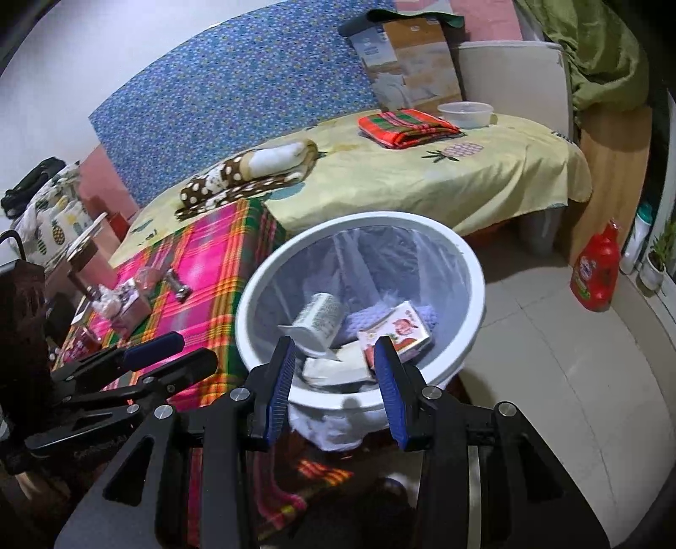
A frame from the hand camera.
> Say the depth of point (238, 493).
I'd say 4.1 centimeters.
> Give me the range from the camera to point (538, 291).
68.0 centimeters from the camera.
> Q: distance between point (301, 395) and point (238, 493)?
About 13.6 centimeters apart.
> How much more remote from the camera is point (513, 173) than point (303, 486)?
Roughly 31.1 centimeters farther from the camera.
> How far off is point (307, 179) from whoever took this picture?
Estimated at 69.0 centimeters.
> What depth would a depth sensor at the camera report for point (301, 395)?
Estimated at 17.3 centimeters.
